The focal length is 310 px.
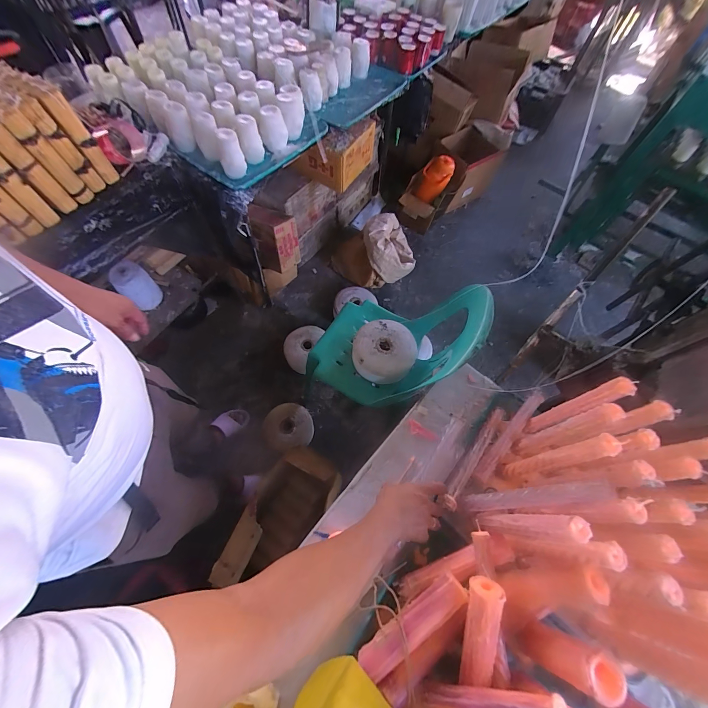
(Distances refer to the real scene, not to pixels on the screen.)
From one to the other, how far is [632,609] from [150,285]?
161.0cm

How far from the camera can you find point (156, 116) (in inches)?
38.88

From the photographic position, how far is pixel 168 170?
0.934 meters

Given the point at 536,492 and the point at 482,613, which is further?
the point at 536,492

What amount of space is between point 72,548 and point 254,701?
1.061 ft

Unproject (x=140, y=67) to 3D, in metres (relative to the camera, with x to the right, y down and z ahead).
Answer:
(-0.722, -0.972, 1.060)

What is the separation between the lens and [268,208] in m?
1.381

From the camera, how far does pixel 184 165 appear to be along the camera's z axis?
967 millimetres

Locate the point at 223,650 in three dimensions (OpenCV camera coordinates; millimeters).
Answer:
(-102, 232, 245)

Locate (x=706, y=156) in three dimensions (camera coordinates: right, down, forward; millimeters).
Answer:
(1374, -768, 1219)

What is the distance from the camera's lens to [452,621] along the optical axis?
518 mm

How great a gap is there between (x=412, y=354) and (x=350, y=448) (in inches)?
21.46

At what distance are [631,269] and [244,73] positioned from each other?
7.124 ft

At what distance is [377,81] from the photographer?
129.1 centimetres

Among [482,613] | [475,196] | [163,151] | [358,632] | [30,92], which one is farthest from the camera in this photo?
[475,196]

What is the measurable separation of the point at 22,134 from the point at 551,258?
2198 millimetres

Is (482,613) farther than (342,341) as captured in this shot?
No

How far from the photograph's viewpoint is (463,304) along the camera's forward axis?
93.0cm

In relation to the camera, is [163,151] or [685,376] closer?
[685,376]

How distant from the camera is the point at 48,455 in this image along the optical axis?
0.218 m

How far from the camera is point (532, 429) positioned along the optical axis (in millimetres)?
693

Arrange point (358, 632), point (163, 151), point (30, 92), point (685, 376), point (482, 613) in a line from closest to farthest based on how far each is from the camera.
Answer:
point (482, 613), point (358, 632), point (685, 376), point (30, 92), point (163, 151)

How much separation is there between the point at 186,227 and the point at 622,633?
1622 mm
